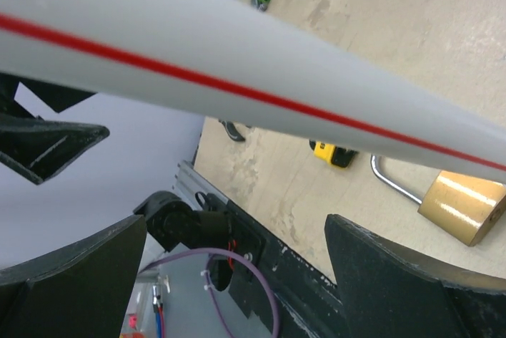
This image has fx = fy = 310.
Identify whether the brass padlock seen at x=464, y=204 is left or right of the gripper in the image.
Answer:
Right.
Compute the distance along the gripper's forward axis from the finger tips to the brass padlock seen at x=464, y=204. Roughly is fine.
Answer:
About 0.05 m.
